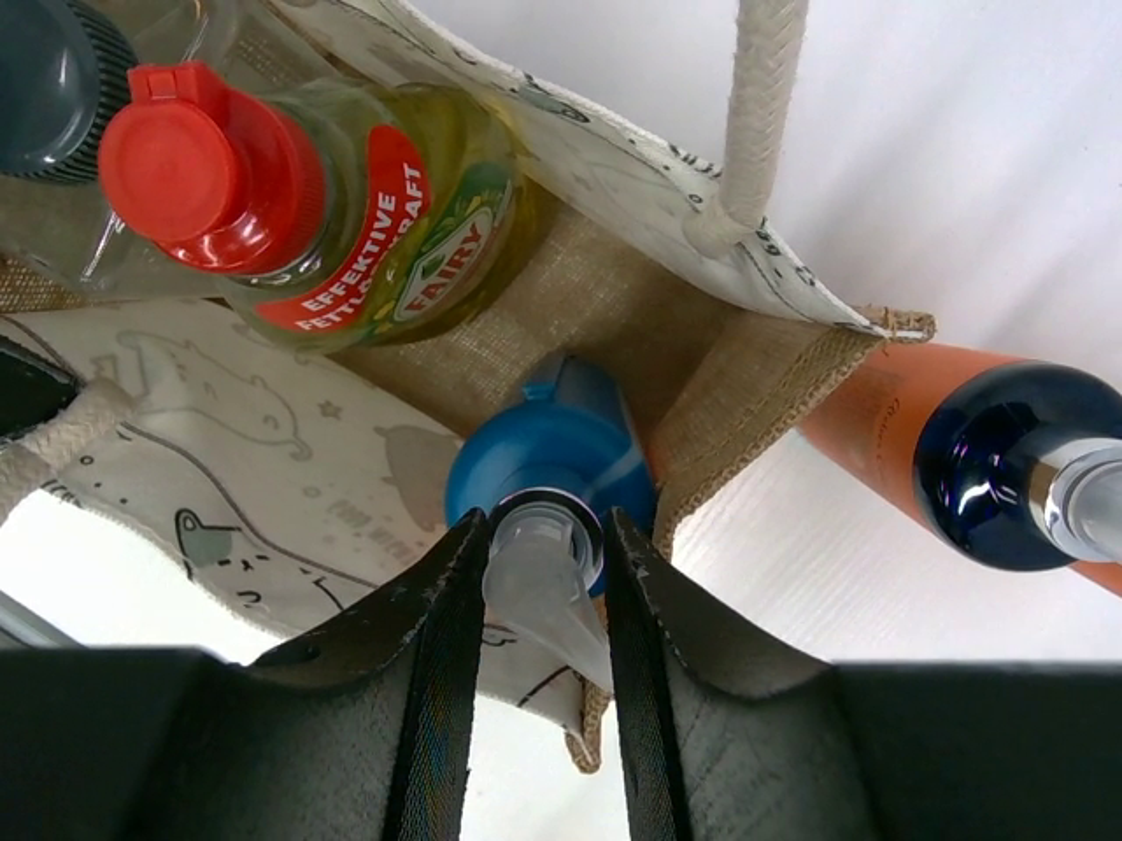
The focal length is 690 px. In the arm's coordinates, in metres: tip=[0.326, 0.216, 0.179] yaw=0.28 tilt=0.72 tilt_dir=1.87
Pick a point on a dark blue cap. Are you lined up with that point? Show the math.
Dark blue cap: at (67, 60)
Spot straight below the gripper: (543, 519)
Offset right in the picture: about -0.082 m
Offset up in the picture: about 0.087 m
Picture right, in the arm's axes = (cos(yaw), sin(yaw)) = (cos(0.28), sin(0.28)) = (0.961, 0.276)
Picture up, in the arm's axes = (-sin(yaw), cos(yaw)) = (-0.276, 0.961)
Move = offset right * picture right + offset up * picture up = -0.082 * (0.961, 0.276) + 0.087 * (-0.276, 0.961) = (-0.103, 0.061) m
Goal = tip + move = (0.326, 0.216) + (-0.103, 0.061) = (0.223, 0.277) m
Distance to move = sqrt((-0.103)^2 + 0.061^2) = 0.120 m
Lined up (within 0.02 m)? 0.120 >= 0.02, so no
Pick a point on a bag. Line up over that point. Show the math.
Bag: at (614, 249)
Spot straight below the gripper: (543, 519)
Offset right in the picture: about 0.025 m
Offset up in the picture: about 0.073 m
Picture right, in the arm's axes = (cos(yaw), sin(yaw)) = (cos(0.28), sin(0.28)) = (0.961, 0.276)
Picture up, in the arm's axes = (-sin(yaw), cos(yaw)) = (-0.276, 0.961)
Move = offset right * picture right + offset up * picture up = 0.025 * (0.961, 0.276) + 0.073 * (-0.276, 0.961) = (0.004, 0.077) m
Goal = tip + move = (0.326, 0.216) + (0.004, 0.077) = (0.330, 0.293) m
Distance to move = sqrt(0.004^2 + 0.077^2) = 0.077 m
Lined up before moving (within 0.02 m)? 0.077 >= 0.02, so no
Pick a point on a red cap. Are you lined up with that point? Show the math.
Red cap: at (213, 174)
Spot straight below the gripper: (543, 519)
Offset right in the picture: about -0.046 m
Offset up in the picture: about 0.063 m
Picture right, in the arm's axes = (cos(yaw), sin(yaw)) = (cos(0.28), sin(0.28)) = (0.961, 0.276)
Picture up, in the arm's axes = (-sin(yaw), cos(yaw)) = (-0.276, 0.961)
Move = offset right * picture right + offset up * picture up = -0.046 * (0.961, 0.276) + 0.063 * (-0.276, 0.961) = (-0.062, 0.048) m
Goal = tip + move = (0.326, 0.216) + (-0.062, 0.048) = (0.264, 0.264) m
Distance to move = sqrt((-0.062)^2 + 0.048^2) = 0.078 m
Lined up (within 0.02 m)? 0.078 >= 0.02, so no
